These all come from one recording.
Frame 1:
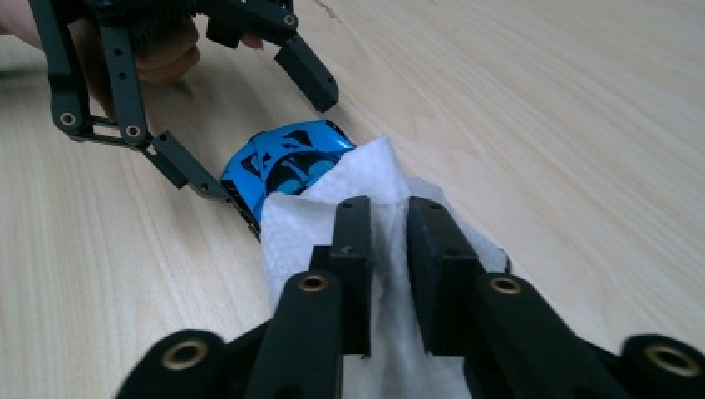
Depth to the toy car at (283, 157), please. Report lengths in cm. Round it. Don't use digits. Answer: Eighteen centimetres
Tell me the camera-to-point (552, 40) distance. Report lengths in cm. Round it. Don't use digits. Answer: Twenty-seven centimetres
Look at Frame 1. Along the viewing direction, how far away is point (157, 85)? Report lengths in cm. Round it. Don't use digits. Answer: Twenty-five centimetres
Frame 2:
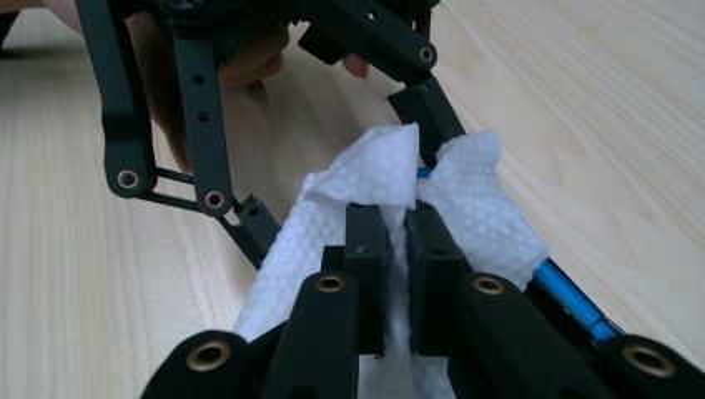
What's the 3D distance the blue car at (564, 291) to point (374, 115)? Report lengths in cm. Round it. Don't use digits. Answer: Twelve centimetres
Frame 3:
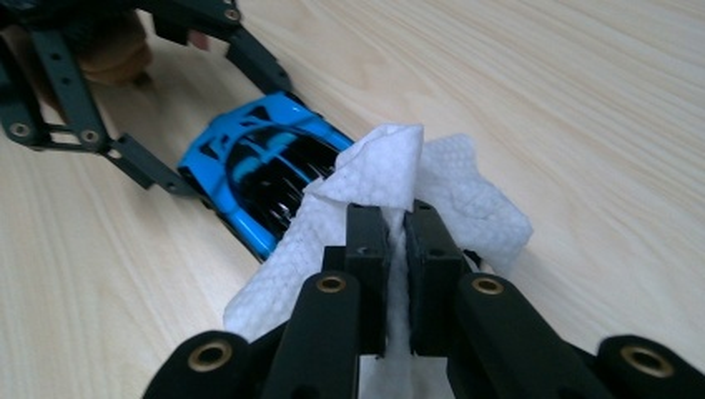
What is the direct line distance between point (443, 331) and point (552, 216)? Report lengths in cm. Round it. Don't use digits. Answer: Ten centimetres
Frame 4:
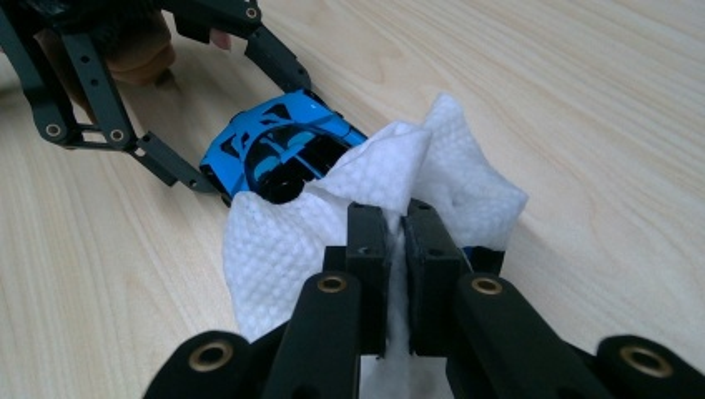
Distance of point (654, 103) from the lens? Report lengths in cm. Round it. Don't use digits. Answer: Seventeen centimetres
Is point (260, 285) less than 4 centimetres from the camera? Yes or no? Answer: No
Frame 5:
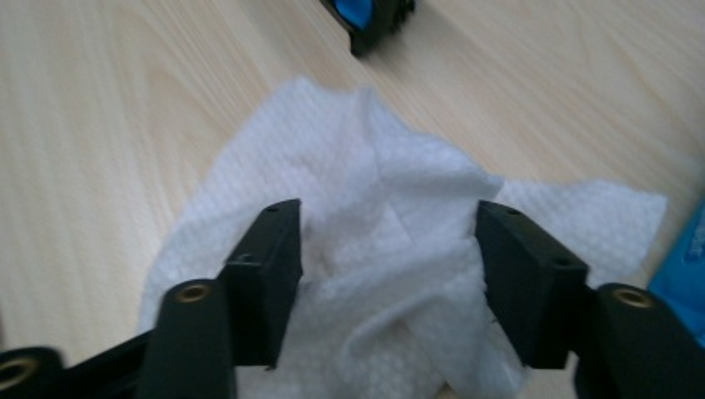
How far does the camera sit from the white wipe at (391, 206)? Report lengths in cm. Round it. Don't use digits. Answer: Ten centimetres
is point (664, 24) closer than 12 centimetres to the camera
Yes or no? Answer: No
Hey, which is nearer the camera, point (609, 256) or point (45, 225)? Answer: Point (609, 256)
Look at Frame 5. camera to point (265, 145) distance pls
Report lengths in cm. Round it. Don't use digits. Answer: Twelve centimetres
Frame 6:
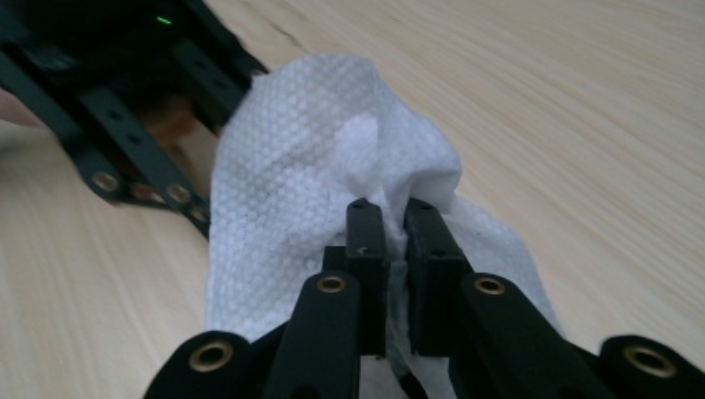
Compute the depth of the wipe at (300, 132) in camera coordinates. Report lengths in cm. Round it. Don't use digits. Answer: Eleven centimetres
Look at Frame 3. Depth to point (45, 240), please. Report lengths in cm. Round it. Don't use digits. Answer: Eighteen centimetres
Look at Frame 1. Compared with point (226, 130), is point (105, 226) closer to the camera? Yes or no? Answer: Yes
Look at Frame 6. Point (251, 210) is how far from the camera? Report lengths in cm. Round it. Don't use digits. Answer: Twelve centimetres
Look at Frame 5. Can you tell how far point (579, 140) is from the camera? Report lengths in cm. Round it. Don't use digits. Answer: Fourteen centimetres
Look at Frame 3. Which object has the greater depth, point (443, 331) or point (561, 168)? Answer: Point (561, 168)
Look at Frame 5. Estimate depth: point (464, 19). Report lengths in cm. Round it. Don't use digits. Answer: Seventeen centimetres
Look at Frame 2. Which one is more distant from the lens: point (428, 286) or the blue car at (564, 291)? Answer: The blue car at (564, 291)
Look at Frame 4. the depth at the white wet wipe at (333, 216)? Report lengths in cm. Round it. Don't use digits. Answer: Ten centimetres
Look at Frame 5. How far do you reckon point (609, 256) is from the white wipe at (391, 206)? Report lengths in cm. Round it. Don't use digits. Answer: Six centimetres
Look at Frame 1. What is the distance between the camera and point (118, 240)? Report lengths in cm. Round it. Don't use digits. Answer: Nineteen centimetres
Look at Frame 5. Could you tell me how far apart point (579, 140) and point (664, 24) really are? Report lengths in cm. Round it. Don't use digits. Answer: Nine centimetres
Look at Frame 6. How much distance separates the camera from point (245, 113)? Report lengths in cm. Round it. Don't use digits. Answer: Twelve centimetres
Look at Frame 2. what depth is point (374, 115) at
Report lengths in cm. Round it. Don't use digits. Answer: Eighteen centimetres
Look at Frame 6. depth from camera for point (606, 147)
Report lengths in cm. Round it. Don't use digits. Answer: Twenty-two centimetres
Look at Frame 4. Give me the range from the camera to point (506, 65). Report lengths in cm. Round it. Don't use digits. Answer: Twenty centimetres
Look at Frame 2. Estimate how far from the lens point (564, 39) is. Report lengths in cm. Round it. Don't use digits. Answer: Twenty centimetres
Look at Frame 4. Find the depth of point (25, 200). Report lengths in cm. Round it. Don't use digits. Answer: Twenty-one centimetres
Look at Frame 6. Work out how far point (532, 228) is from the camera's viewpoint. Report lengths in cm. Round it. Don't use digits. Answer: Nineteen centimetres
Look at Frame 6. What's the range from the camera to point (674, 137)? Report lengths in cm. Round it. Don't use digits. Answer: Twenty-two centimetres
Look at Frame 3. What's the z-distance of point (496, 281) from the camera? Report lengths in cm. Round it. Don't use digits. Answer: Seven centimetres
